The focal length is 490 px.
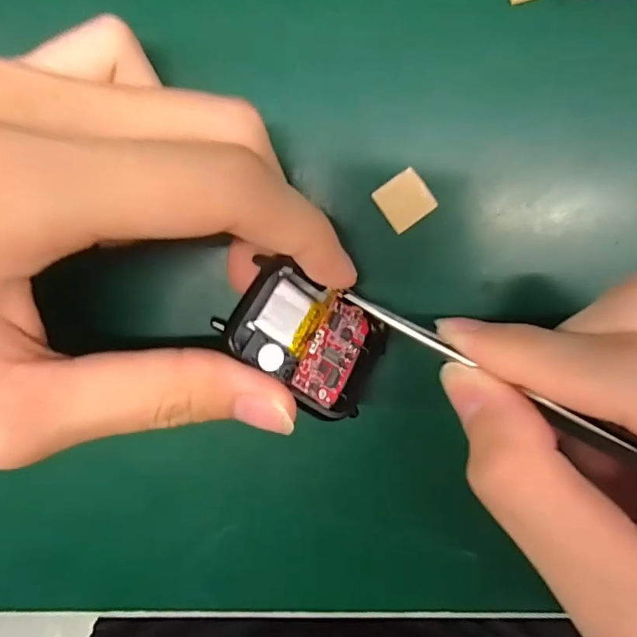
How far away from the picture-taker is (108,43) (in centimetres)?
12.8

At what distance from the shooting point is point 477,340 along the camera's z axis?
12.5 centimetres

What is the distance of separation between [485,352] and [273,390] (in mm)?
55

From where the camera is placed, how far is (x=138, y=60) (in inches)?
5.26

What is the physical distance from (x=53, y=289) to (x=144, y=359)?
45mm

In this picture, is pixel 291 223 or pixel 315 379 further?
pixel 315 379

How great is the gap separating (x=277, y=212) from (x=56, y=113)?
1.93 inches

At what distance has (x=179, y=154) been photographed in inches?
3.86

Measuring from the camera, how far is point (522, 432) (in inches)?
4.44

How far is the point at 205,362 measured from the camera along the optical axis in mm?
124

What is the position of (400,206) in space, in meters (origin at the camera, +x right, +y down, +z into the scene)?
(0.026, -0.036, 0.150)

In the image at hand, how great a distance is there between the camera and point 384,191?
0.150 m

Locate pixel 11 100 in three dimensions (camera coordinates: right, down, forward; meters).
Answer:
(-0.061, -0.044, 0.097)

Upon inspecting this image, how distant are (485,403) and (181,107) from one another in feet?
0.336

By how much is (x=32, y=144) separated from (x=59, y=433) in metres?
0.065

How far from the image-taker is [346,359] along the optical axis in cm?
14.6

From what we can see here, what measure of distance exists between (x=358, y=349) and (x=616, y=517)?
0.246 ft

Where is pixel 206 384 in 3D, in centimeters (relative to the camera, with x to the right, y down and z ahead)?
(-2.7, 1.6, 12.3)

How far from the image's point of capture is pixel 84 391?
117 mm

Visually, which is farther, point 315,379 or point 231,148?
point 315,379
